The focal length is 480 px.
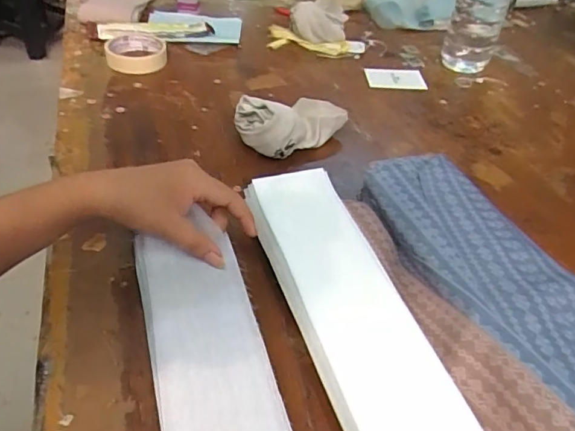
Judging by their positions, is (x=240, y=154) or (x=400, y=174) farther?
(x=240, y=154)

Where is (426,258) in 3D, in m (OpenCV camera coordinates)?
(0.114, 0.035, 0.406)

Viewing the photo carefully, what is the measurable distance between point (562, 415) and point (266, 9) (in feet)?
2.746

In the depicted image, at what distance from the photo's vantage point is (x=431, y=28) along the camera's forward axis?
904mm

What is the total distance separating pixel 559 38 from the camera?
35.54 inches

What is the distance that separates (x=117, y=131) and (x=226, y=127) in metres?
0.137

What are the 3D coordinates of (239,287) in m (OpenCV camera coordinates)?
(-0.042, 0.061, 0.414)

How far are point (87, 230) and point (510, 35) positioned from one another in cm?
82.6

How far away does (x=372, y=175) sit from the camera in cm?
48.5

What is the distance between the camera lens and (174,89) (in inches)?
26.95

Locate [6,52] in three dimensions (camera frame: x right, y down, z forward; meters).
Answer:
(-1.227, -0.712, 2.041)

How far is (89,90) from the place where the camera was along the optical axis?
66.5cm

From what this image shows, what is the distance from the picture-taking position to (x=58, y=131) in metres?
0.580

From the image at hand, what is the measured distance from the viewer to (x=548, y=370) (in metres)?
0.326

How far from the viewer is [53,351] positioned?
1.213 ft

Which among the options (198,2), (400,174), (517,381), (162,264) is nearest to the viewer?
(517,381)

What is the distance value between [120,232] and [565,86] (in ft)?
2.314

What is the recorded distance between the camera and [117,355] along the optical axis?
1.236ft

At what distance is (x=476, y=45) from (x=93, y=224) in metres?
0.615

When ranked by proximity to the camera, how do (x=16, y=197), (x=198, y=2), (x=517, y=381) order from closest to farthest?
1. (x=517, y=381)
2. (x=16, y=197)
3. (x=198, y=2)

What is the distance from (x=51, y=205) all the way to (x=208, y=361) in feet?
0.588

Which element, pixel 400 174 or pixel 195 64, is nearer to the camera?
pixel 400 174

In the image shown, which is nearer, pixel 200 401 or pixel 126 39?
pixel 200 401
